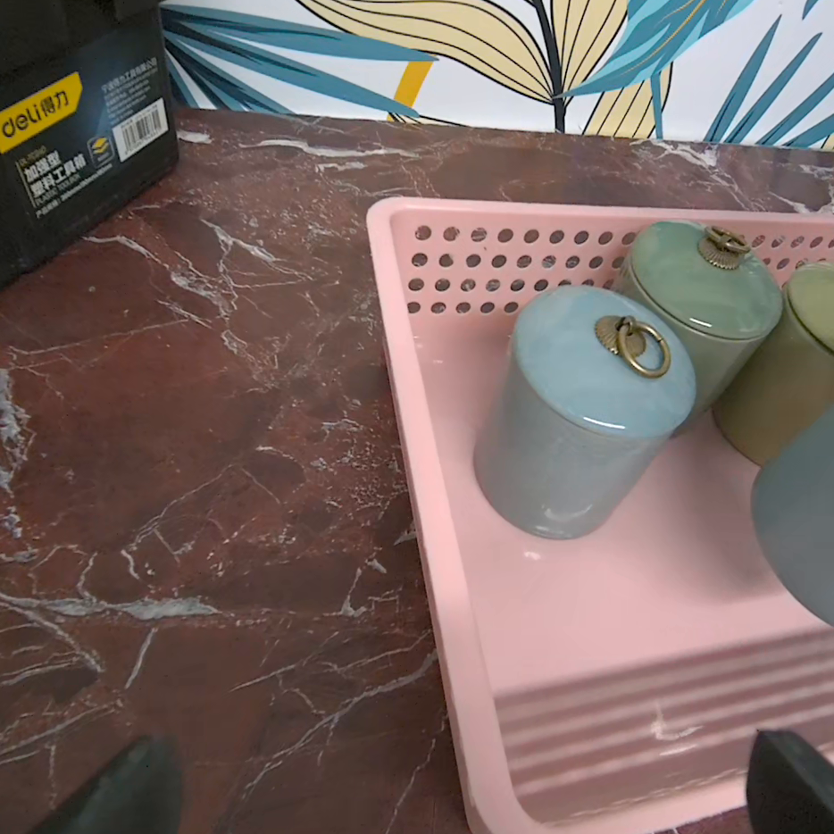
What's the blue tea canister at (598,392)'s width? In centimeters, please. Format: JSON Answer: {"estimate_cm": 6.7}
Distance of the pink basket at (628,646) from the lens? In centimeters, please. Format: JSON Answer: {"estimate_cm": 27.2}
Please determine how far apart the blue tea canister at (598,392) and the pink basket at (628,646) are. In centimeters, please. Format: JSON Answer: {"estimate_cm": 11.5}
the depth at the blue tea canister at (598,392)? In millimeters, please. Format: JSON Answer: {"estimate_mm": 233}
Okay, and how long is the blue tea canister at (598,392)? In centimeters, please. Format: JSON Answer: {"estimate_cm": 11.0}
